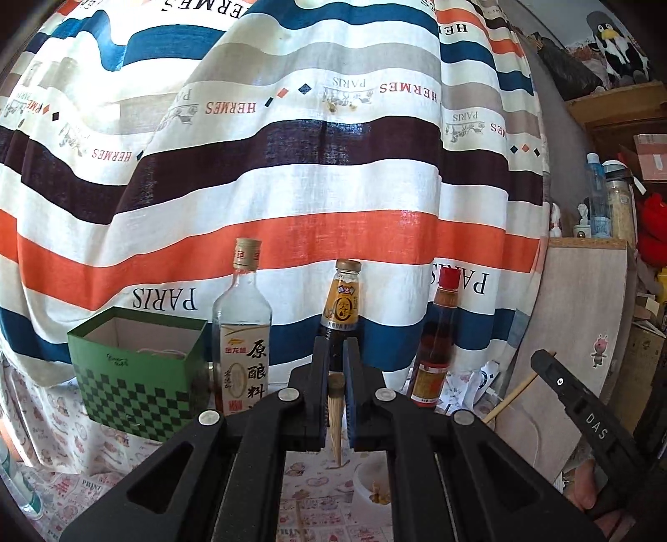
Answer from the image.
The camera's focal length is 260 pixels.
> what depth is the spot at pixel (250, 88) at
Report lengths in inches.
11.0 inches
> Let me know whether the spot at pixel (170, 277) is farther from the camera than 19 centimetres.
yep
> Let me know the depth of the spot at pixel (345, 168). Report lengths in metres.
0.324 metres
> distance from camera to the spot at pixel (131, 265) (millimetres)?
266 millimetres
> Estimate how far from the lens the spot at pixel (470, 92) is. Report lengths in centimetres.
32.4 centimetres
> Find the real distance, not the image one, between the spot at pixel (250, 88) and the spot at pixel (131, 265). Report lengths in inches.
11.7 inches
